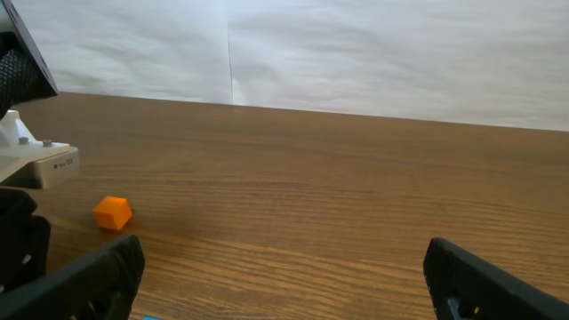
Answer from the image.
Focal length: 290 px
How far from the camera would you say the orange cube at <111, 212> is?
Roughly 33.1 centimeters from the viewpoint.

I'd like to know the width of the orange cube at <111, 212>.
Maybe 4.3 centimeters.

